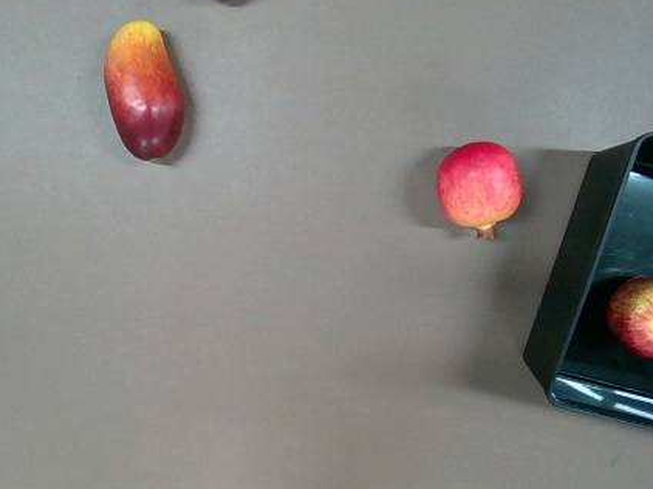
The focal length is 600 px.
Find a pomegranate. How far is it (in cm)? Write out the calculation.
Position in the image: (478, 181)
Endpoints: (446, 156), (513, 214)
Size in pixels = √((513 − 446)² + (214 − 156)²) = 89 px
Physical size ≈ 7.9 cm
Distance = focal length × physical size ÷ size in pixels = 600 × 7.9 ÷ 89 = 53.3 cm
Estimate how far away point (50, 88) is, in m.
0.587
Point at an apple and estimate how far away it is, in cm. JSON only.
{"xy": [652, 314], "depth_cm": 54.4}
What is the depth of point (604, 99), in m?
0.567
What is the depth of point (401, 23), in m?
0.559
